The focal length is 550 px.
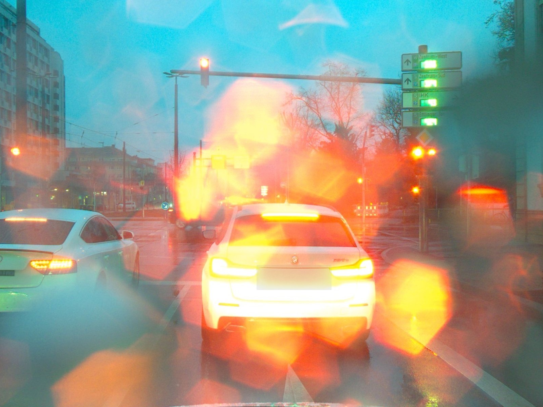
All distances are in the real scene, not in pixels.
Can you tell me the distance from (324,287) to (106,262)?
9.09 feet

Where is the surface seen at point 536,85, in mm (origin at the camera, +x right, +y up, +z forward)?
(8763, 3735, 18345)

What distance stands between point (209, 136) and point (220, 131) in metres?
1.48

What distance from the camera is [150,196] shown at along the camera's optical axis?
1763 inches

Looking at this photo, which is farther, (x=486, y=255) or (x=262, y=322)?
(x=486, y=255)

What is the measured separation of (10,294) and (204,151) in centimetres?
6459

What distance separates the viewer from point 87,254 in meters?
5.99

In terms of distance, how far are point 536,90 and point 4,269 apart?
1539cm

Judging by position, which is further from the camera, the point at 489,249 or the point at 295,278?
the point at 489,249

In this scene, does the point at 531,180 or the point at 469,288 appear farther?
the point at 531,180

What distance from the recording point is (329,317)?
5.17 m

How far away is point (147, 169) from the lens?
48.9 m

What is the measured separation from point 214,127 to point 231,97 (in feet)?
13.6

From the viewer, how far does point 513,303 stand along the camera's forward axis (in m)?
8.52

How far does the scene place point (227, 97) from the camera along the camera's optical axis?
68.9m

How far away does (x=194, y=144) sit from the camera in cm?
6922

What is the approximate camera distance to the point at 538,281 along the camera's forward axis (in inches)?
394

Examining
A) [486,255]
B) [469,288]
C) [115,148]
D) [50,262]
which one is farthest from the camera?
[115,148]

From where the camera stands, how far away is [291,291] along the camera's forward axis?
5161 millimetres

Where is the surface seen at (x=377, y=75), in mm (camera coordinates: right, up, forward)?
(3297, 3812, 17146)

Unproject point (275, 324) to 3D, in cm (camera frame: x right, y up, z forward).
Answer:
(3, -107, 510)

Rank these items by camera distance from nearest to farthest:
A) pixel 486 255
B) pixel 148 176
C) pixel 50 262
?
pixel 50 262 → pixel 486 255 → pixel 148 176

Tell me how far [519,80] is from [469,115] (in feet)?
5.38
